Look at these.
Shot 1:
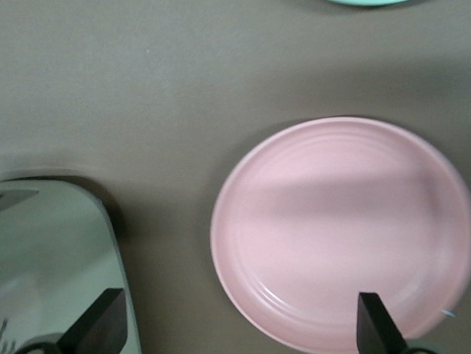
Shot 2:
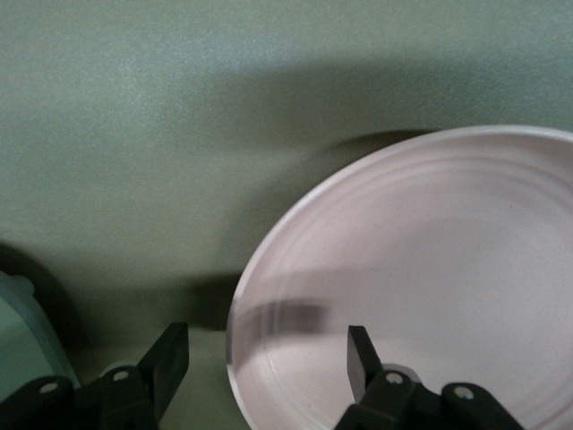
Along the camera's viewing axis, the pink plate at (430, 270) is 159 mm out.
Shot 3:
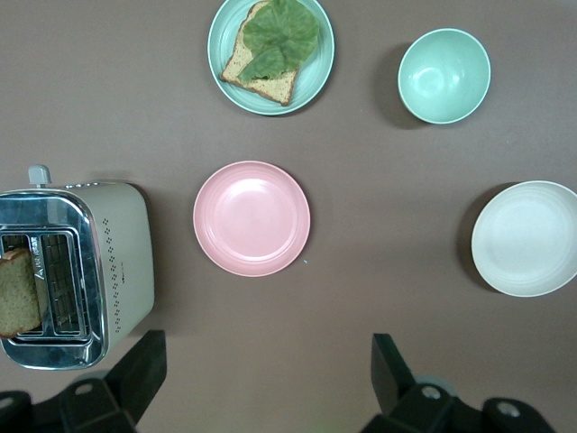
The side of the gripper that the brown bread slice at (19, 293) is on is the left.
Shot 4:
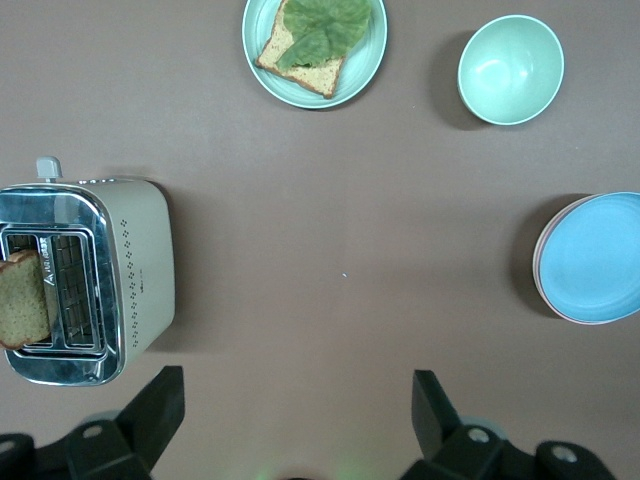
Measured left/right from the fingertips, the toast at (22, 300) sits 338 mm to the left.
